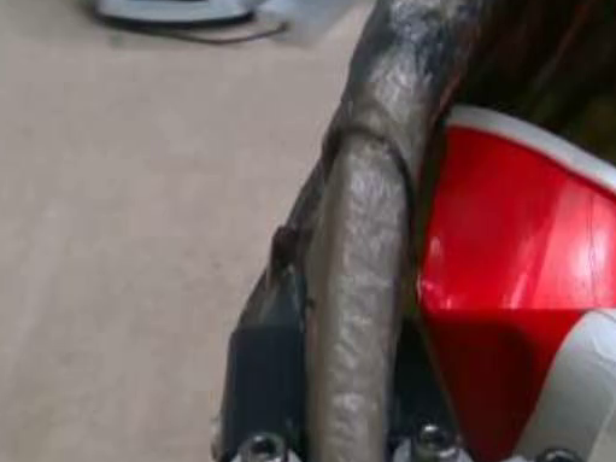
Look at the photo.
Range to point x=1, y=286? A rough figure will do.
0.68 metres
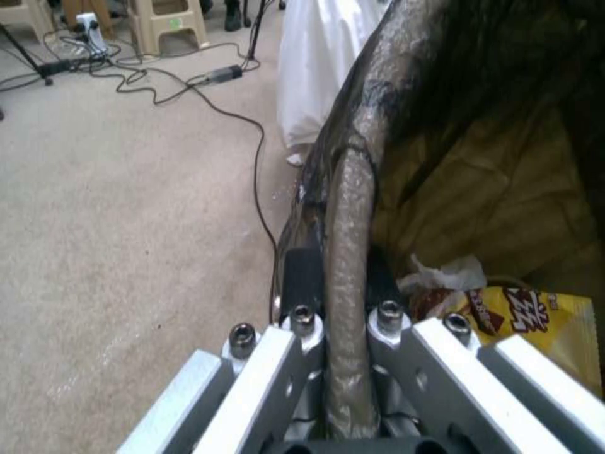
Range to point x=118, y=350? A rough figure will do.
0.54 metres
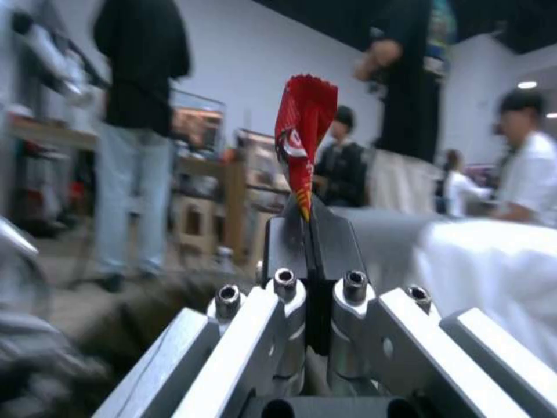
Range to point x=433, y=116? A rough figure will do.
1.17 metres
